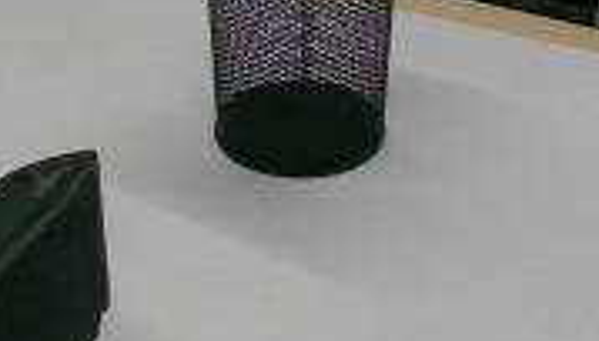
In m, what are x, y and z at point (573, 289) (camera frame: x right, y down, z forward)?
(0.102, 0.044, 0.269)

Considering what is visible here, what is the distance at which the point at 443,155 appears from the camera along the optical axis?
34.3 cm

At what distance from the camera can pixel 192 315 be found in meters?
0.26

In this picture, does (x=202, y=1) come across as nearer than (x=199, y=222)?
No

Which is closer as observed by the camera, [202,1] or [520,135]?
[520,135]

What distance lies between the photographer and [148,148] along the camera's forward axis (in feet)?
1.13

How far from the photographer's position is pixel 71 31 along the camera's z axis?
452 millimetres

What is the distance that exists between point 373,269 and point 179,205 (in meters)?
0.09

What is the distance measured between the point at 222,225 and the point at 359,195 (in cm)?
6.1

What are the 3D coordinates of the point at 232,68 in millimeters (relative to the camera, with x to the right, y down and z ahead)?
(-28, -44, 311)

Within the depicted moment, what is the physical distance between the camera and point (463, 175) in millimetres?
329

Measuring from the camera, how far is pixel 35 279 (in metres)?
0.08

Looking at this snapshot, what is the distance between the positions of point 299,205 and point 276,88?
5.0 cm

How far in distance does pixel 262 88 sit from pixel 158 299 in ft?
0.32

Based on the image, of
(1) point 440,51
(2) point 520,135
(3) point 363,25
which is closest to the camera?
(3) point 363,25

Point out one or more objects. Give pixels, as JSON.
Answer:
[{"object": "mesh cup", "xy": [306, 38]}]

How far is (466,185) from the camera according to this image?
1.059ft

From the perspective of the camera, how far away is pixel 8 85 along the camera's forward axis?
394 millimetres
